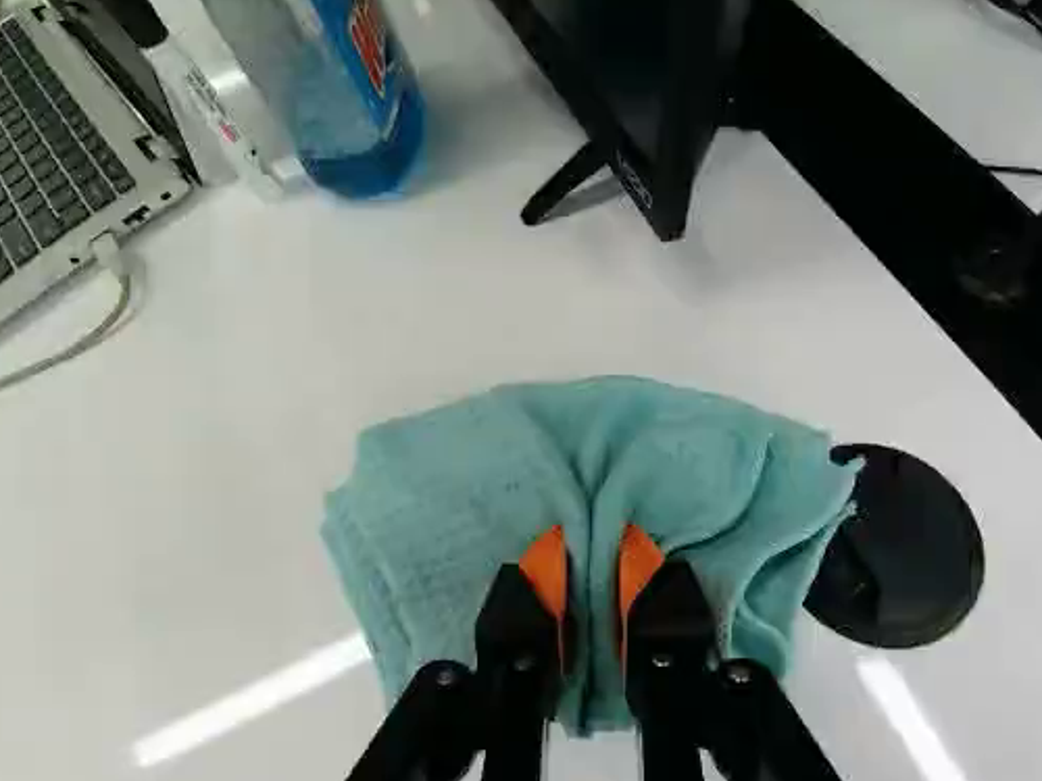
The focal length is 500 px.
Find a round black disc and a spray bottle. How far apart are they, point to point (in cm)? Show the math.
Round black disc: at (899, 548), depth ~ 21.4 cm
Spray bottle: at (328, 67), depth ~ 22.9 cm
Offset across the image ~ 33.9 cm
Depth offset = 22.9 - 21.4 = 1.5 cm
Total distance = sqrt(offset across the image**2 + depth offset**2) = sqrt(33.9**2 + 1.5**2) = 33.9 cm
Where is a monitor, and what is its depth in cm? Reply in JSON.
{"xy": [622, 48], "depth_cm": 18.6}
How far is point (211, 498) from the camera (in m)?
0.236
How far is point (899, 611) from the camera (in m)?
0.205
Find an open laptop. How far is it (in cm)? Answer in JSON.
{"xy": [28, 173], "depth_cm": 30.1}
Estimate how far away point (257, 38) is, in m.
0.212
